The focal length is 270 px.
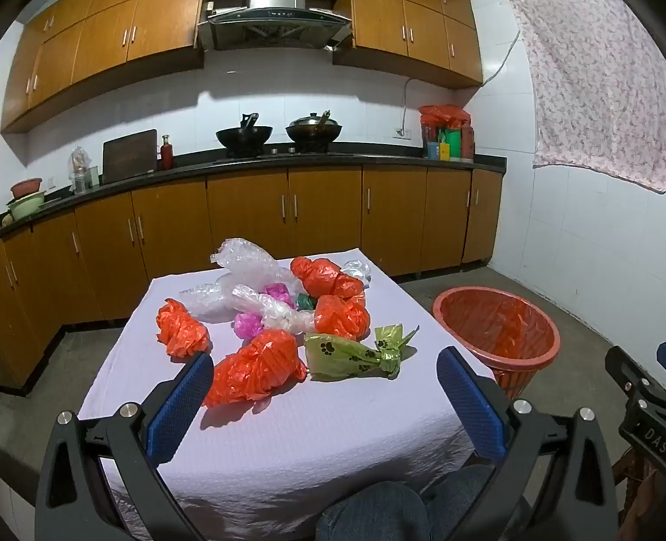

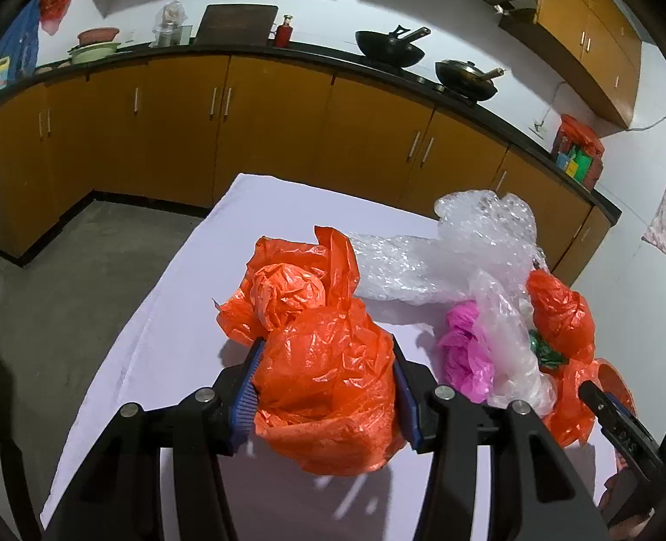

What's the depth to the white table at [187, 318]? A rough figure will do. 0.2 metres
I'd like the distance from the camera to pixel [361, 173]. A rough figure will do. 1.0 metres
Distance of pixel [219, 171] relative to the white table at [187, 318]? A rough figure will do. 1.0 metres
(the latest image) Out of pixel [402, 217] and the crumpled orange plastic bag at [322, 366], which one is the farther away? Pixel [402, 217]
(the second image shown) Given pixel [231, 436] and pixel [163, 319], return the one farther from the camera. Pixel [163, 319]
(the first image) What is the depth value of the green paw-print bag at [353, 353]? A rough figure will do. 0.3 metres
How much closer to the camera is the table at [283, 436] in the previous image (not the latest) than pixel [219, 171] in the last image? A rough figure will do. 0.7 metres
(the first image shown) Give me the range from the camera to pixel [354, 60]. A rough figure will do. 1.4 metres
